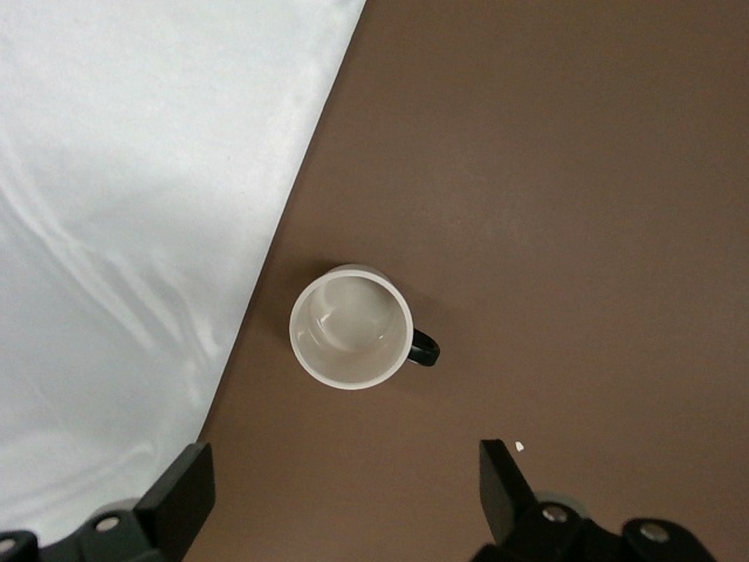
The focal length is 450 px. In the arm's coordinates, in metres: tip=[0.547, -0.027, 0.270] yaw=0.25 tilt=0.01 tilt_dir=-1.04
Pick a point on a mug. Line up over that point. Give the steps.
Mug: pixel (352, 333)
Spot straight below the gripper: (362, 309)
Gap right in the picture ≈ -0.009 m
Gap up in the picture ≈ -0.023 m
Picture right, in the arm's axes = (cos(yaw), sin(yaw)) = (cos(0.25), sin(0.25)) = (0.969, 0.247)
Picture up, in the arm's axes = (-sin(yaw), cos(yaw)) = (-0.247, 0.969)
Move = gap right × picture right + gap up × picture up = -0.009 × (0.969, 0.247) + (-0.023) × (-0.247, 0.969) = (-0.003, -0.025) m
Target = tip + move = (0.547, -0.027) + (-0.003, -0.025) = (0.544, -0.052) m
Distance to move = √((-0.003)² + (-0.025)²) = 0.025 m
Already lined up (within 0.02 m)? 0.025 ≥ 0.02, so no
